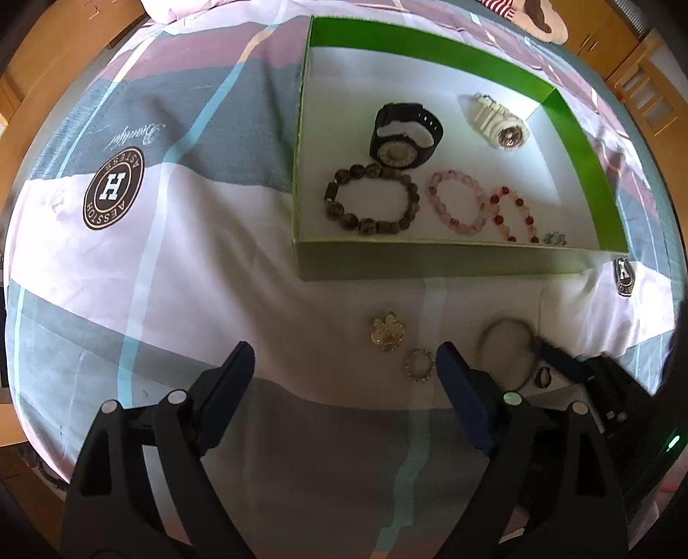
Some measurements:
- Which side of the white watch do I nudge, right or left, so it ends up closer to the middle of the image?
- right
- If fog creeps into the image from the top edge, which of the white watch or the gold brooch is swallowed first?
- the white watch
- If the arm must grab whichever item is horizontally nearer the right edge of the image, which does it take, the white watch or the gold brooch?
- the white watch
